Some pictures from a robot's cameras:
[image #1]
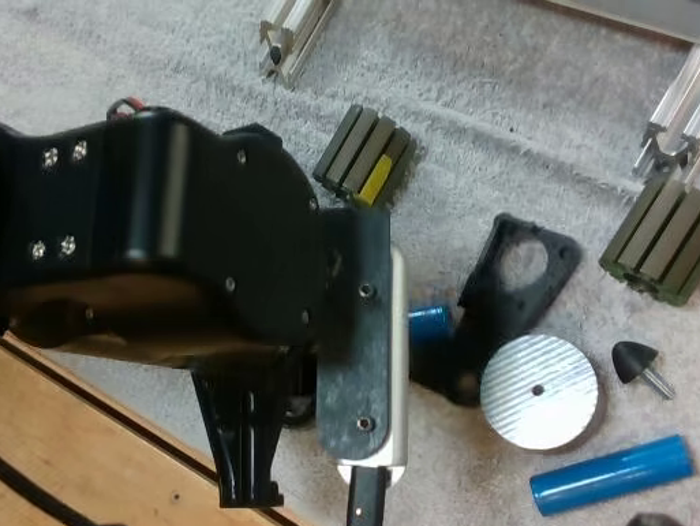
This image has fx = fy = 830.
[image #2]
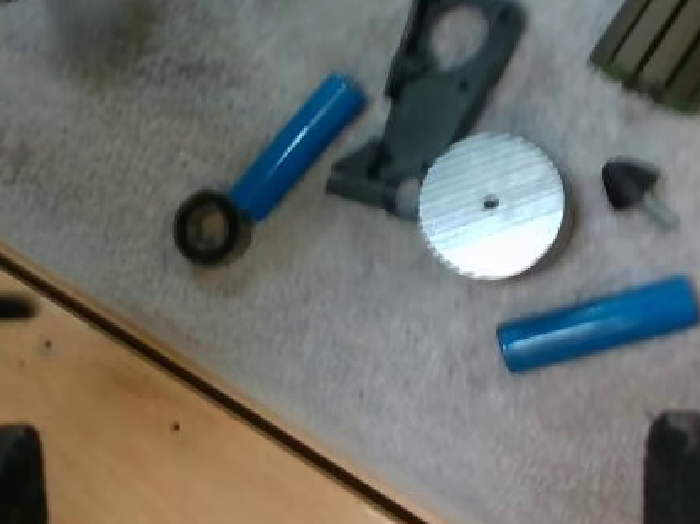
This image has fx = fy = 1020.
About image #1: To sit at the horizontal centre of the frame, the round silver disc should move left.
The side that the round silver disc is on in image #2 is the right.
